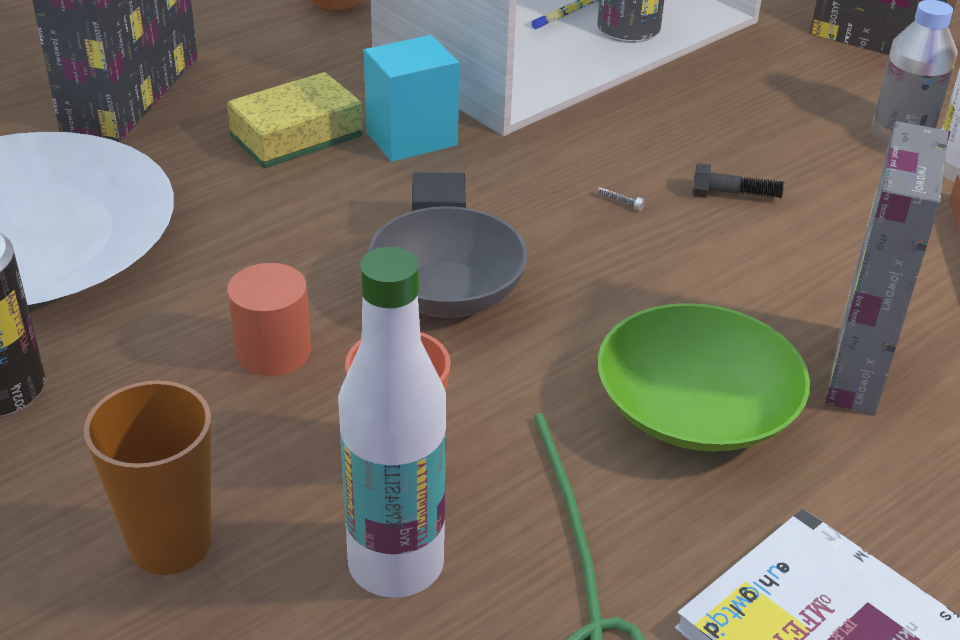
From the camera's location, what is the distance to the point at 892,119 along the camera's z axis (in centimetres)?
119.3

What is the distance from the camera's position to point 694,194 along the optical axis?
1.131 m

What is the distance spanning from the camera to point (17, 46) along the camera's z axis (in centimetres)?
131.1

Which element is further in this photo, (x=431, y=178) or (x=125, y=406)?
(x=431, y=178)

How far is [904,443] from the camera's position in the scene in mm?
904

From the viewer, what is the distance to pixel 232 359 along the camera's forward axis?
0.953 metres

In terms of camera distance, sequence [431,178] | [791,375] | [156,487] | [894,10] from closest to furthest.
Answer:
[156,487] < [791,375] < [431,178] < [894,10]

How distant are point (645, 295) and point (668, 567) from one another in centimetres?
27.4

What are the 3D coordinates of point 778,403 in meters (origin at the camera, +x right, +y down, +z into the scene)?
(0.209, 0.059, 0.911)

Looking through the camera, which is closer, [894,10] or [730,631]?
[730,631]

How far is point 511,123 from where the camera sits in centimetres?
120.5

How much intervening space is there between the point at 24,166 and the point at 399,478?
1.887 feet

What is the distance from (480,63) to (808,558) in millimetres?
576

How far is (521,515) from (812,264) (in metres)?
0.371

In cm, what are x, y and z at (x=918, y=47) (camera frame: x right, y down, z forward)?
(38.8, -24.1, 114.9)

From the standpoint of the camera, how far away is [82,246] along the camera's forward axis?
3.437ft

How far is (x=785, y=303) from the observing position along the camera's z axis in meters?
1.021
